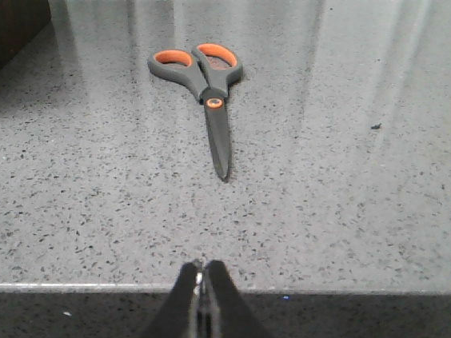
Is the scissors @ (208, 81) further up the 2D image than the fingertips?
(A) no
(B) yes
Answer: B
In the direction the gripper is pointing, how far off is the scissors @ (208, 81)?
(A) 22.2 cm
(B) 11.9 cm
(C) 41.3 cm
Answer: A
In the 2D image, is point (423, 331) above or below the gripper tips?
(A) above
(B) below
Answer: B
